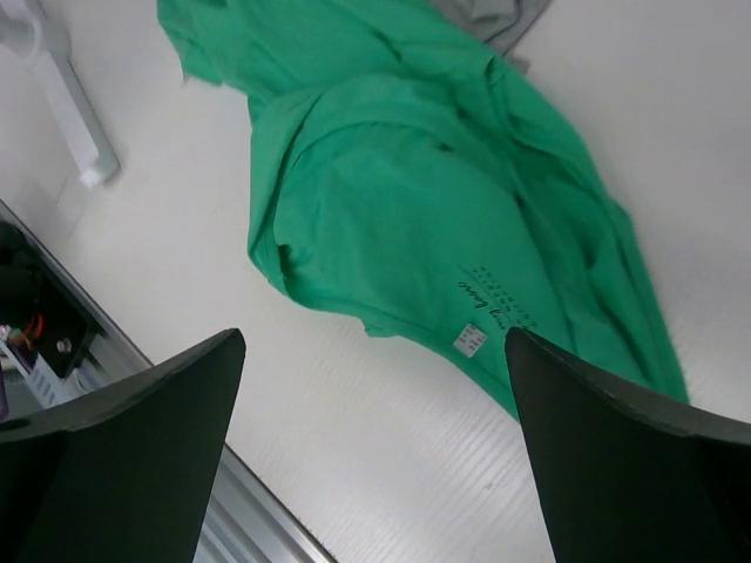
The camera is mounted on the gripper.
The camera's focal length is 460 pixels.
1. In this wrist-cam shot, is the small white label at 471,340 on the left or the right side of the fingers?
right
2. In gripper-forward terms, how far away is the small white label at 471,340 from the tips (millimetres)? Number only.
75
